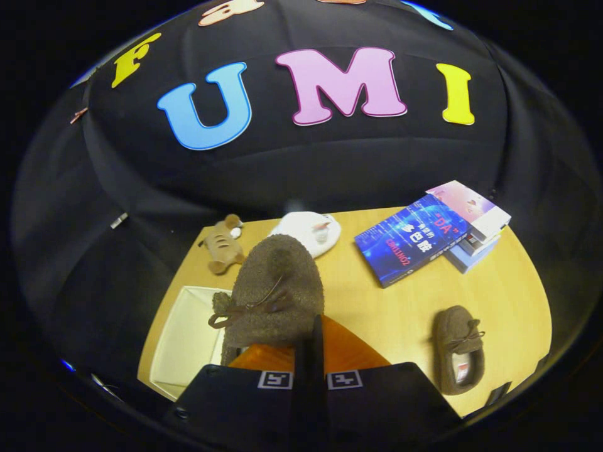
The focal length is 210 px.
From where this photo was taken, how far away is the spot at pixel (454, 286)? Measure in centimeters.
36.8 centimeters

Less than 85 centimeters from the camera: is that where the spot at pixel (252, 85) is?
Yes

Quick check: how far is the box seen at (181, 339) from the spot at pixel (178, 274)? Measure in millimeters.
401 millimeters

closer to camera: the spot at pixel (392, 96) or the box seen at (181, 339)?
The box seen at (181, 339)

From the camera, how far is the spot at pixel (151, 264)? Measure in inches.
32.9 inches

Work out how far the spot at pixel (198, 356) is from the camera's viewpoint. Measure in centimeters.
31.8 centimeters

